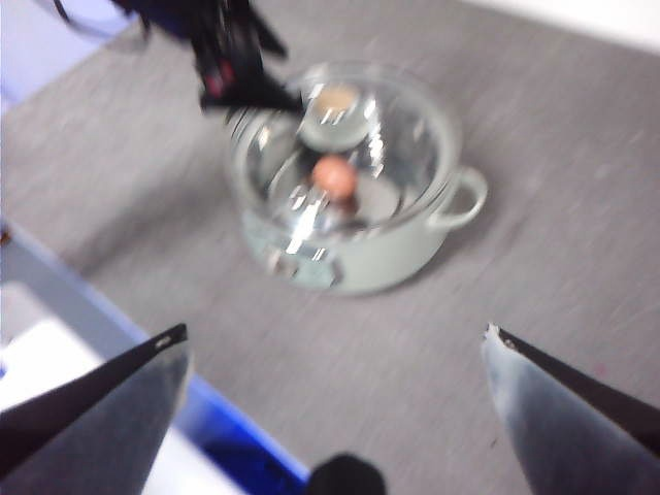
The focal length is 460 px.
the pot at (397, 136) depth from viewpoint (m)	0.55
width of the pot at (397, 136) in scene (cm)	25
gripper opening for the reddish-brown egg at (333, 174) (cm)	6
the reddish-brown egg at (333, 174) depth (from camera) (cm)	52
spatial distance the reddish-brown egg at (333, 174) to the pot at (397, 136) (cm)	9
